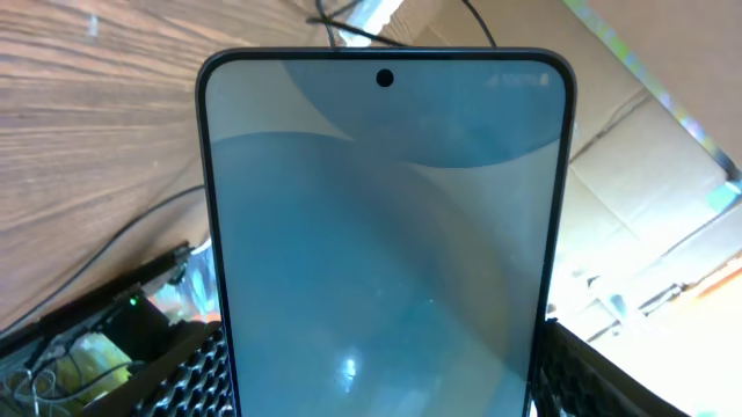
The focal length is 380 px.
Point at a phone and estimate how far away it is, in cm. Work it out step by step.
Pixel: (387, 151)
Endpoints: (211, 232), (555, 232)
Size in pixels = 555 − 211 = 344 px
True size ≈ 7.6 cm
Distance = focal length × true size ÷ size in pixels = 380 × 7.6 ÷ 344 = 8.4 cm
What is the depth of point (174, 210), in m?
0.469
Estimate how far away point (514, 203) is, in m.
0.080
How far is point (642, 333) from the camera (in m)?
0.923
